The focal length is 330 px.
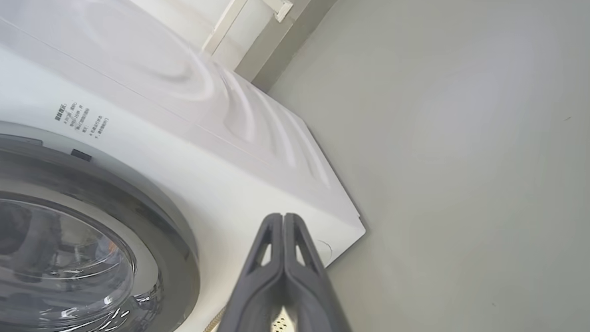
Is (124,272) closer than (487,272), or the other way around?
(487,272)

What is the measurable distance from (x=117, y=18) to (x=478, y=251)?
2.155 ft

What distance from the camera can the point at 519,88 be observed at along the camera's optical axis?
517mm

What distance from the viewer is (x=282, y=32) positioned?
1.163 meters

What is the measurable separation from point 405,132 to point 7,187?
24.33 inches

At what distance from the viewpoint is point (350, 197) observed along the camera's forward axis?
0.680 m

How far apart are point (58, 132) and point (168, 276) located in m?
0.235

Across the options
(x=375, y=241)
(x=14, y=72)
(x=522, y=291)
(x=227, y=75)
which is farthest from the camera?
(x=227, y=75)

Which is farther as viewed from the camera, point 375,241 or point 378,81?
point 378,81

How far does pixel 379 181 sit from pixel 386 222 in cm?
9.1

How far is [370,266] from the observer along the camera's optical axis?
22.24 inches

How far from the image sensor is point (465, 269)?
1.478ft

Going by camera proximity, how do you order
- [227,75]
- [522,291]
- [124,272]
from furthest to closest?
[227,75] → [124,272] → [522,291]

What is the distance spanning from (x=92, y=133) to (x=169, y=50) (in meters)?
0.304

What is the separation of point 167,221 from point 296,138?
39.5 centimetres

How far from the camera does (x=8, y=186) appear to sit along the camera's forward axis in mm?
326

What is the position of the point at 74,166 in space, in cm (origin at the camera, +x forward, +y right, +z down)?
(32.3, -23.0, -0.1)

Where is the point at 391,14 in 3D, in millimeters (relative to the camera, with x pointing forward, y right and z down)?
(860, 236, -374)

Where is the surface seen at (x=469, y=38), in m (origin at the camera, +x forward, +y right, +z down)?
(0.637, 0.317, -0.233)

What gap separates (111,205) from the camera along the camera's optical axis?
14.06 inches

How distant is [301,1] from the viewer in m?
1.144

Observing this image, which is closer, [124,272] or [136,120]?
[136,120]

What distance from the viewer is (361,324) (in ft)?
1.716
